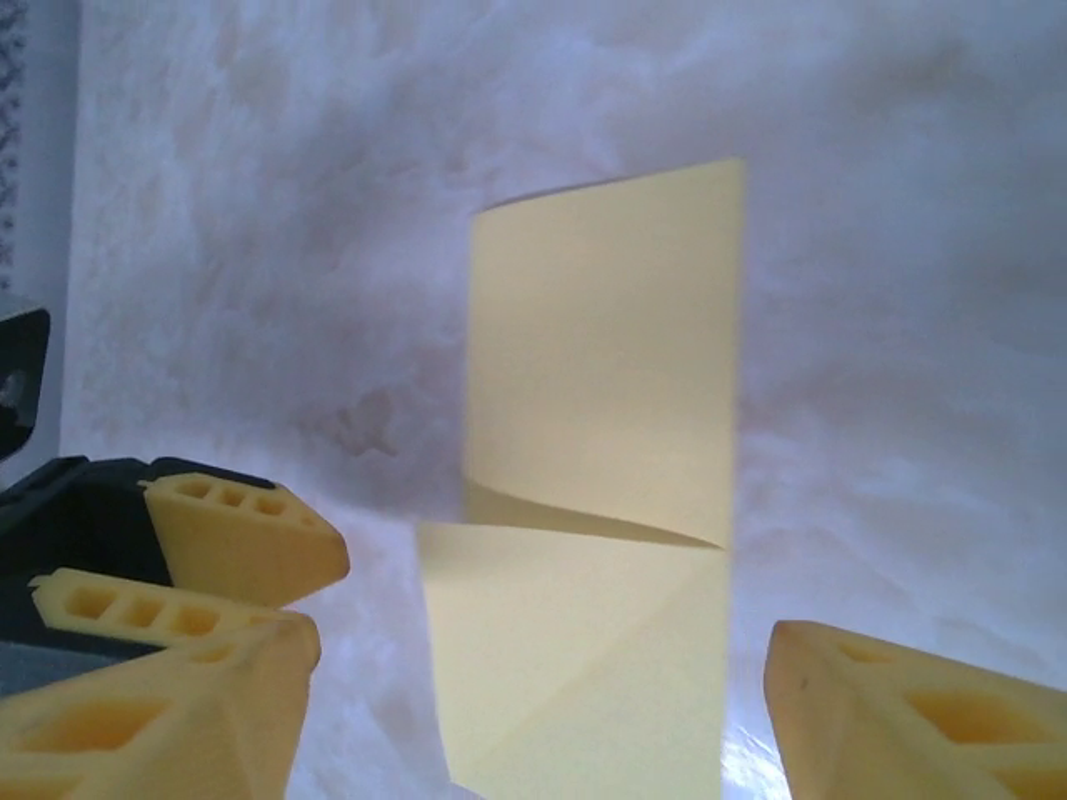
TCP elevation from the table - 3.3 inches
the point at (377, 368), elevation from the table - 0.0 inches
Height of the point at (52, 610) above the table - 4.7 inches
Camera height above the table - 6.1 inches
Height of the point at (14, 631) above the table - 4.9 inches
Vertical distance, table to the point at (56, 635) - 4.7 inches
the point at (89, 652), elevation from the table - 4.5 inches
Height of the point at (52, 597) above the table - 4.6 inches
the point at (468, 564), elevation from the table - 0.0 inches
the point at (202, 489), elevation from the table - 2.8 inches
